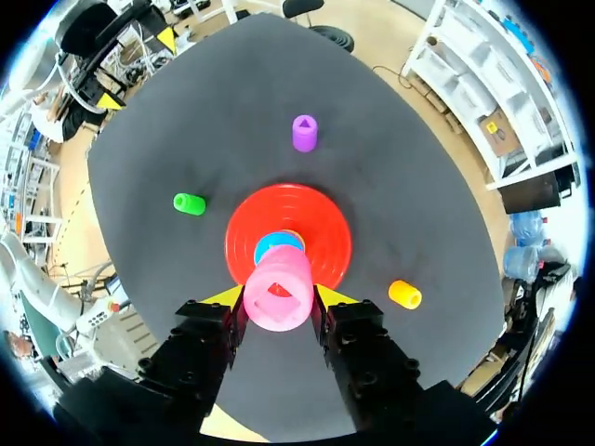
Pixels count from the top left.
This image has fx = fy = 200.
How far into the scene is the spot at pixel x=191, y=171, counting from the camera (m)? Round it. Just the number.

0.29

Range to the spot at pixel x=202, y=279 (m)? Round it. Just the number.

0.28

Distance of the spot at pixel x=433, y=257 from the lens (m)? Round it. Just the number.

0.24

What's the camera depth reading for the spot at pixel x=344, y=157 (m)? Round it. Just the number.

0.27

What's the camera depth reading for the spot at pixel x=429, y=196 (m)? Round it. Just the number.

0.25

